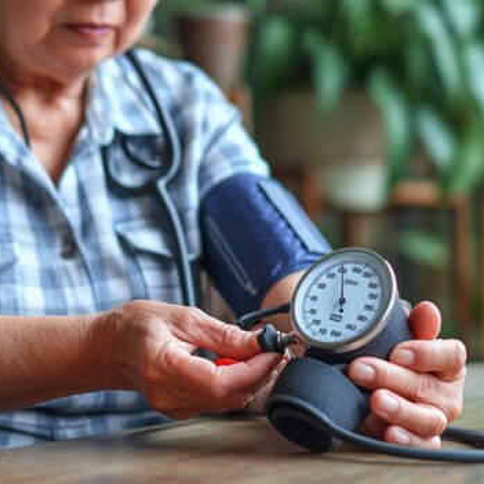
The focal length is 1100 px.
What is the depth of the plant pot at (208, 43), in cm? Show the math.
Edge pixels: (227, 4), (227, 93)
Physical size ~ 21.2 cm
Apparent size = 93 - 4 = 89 px
Depth = focal length * physical size / apparent size = 1100 * 21.2 / 89 = 262.0 cm
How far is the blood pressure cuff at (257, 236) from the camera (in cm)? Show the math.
Edge pixels: (215, 186), (283, 277)
Physical size ~ 12.5 cm
Apparent size = sqrt((283 - 215)**2 + (277 - 186)**2) = 114 px
Depth = focal length * physical size / apparent size = 1100 * 12.5 / 114 = 120.6 cm
